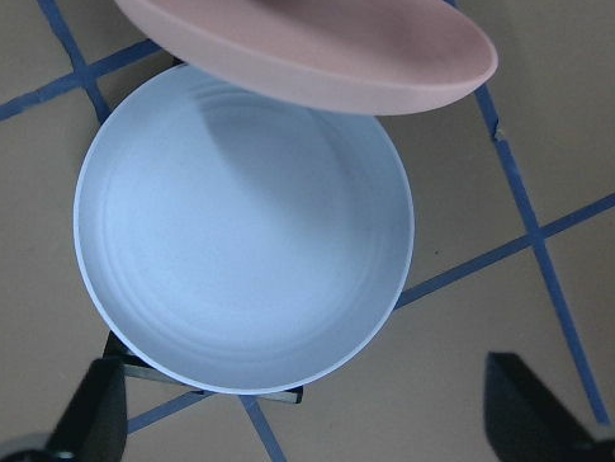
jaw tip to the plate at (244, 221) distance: 23.0 cm
